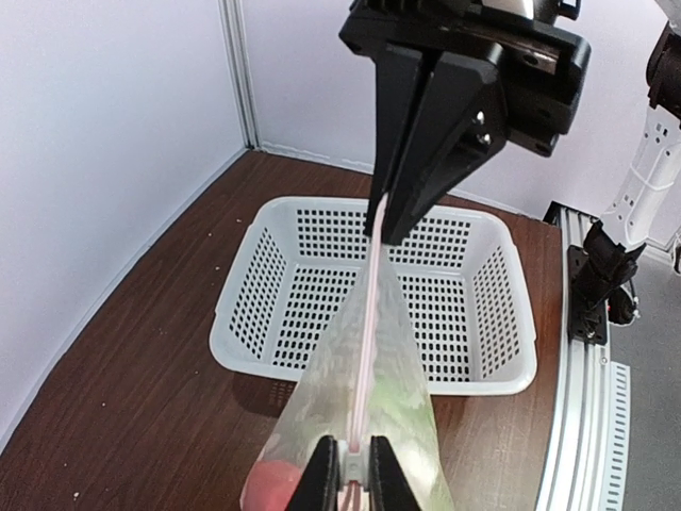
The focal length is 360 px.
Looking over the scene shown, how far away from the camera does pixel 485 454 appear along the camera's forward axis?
365 mm

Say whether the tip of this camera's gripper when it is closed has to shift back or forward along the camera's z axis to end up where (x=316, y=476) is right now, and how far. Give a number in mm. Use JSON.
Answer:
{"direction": "back", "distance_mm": 22}

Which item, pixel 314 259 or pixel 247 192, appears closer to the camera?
pixel 314 259

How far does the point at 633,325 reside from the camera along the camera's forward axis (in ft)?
1.52

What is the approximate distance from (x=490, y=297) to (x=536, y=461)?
0.22m

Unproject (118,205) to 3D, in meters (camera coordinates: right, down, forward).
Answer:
(-0.404, -0.106, 0.531)

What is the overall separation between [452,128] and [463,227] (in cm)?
39.0

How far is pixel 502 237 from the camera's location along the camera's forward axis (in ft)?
1.47

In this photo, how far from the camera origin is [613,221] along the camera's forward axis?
38.4 centimetres

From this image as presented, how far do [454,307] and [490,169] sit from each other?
1.071 ft

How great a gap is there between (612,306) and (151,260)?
79.9 cm

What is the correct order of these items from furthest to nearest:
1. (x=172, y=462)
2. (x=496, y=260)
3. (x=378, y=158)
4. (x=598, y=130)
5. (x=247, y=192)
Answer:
(x=247, y=192) > (x=598, y=130) > (x=496, y=260) > (x=172, y=462) > (x=378, y=158)

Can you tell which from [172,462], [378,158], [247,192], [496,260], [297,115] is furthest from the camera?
[297,115]

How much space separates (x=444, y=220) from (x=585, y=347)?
0.950 feet

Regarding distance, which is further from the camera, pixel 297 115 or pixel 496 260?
pixel 297 115

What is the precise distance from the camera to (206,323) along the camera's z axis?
489 millimetres

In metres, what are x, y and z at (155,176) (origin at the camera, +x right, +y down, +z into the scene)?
(-0.366, -0.170, 0.594)

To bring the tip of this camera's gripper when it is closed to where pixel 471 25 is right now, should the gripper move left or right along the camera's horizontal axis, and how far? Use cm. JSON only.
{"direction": "right", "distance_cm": 4.5}

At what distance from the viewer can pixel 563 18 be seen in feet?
1.33

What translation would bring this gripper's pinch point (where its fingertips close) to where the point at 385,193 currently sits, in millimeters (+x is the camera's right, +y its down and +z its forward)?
(13, -82, 46)

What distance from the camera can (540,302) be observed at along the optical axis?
50.3 centimetres

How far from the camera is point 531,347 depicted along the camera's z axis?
1.108 feet

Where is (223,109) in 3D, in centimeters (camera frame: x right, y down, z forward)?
(-27.9, -34.8, 70.8)

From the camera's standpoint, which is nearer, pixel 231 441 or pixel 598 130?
pixel 231 441

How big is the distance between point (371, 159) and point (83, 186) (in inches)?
22.33

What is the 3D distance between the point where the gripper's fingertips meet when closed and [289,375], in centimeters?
25.1

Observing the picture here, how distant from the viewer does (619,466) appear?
32.6 centimetres
